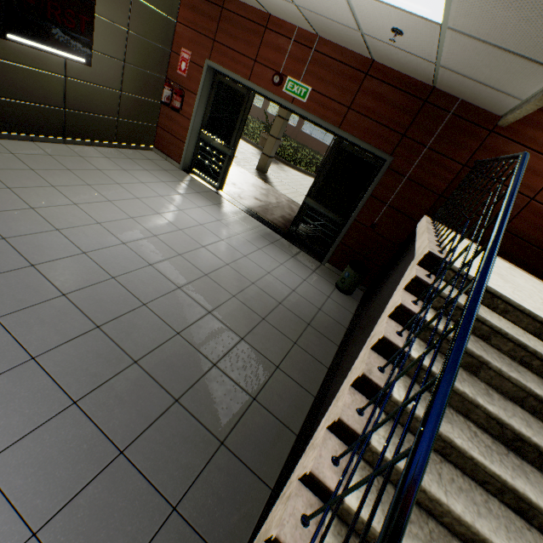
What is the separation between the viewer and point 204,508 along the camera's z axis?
5.89 ft

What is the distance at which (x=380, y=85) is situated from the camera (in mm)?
4242

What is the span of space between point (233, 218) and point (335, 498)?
4901mm

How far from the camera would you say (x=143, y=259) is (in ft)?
11.4

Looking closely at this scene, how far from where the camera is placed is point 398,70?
4.01 meters

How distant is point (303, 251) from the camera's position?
18.7 ft

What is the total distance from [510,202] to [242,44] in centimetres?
534

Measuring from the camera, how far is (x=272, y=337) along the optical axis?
3.32 m

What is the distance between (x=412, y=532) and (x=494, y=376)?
1.23 meters

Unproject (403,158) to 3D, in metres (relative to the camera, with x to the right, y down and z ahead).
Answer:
(2.14, -1.82, 4.40)

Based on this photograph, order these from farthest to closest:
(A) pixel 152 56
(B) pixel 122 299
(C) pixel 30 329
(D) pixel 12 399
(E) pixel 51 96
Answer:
(A) pixel 152 56 > (E) pixel 51 96 > (B) pixel 122 299 > (C) pixel 30 329 > (D) pixel 12 399

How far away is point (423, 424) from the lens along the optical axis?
3.44 feet

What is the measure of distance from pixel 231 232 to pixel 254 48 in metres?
3.34

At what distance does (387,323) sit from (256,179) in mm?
7329

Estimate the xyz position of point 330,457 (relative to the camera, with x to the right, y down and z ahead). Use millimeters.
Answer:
(364, 1144, 1676)

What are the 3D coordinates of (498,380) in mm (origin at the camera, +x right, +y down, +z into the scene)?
(1706, 816, 2049)

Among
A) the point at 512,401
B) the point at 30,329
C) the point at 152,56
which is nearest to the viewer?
the point at 512,401

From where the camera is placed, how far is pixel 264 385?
2.73m

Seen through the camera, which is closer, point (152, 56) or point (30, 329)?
point (30, 329)

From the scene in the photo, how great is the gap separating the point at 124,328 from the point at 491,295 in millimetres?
3353

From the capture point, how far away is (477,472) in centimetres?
174

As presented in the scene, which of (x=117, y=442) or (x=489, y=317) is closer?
(x=117, y=442)
